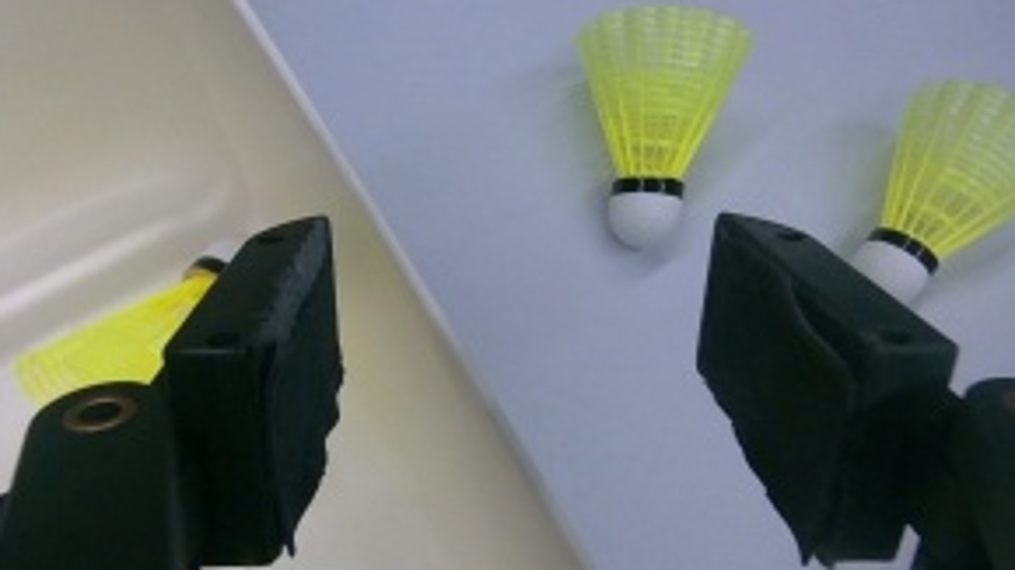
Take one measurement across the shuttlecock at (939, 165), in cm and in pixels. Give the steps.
True size ≈ 5.1 cm
Edge pixels: (905, 119), (988, 231)
Size in the image = √((988 - 905)² + (231 - 119)²) = 139 px
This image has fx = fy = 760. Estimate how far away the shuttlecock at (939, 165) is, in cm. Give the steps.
Depth = focal length · true size / size in the image = 760 · 5.1 / 139 = 27.9 cm
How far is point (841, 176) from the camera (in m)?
0.316
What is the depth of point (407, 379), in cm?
27.1
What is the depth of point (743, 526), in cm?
26.7
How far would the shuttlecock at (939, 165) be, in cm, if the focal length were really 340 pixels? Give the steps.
Depth = focal length · true size / size in the image = 340 · 5.1 / 139 = 12.5 cm
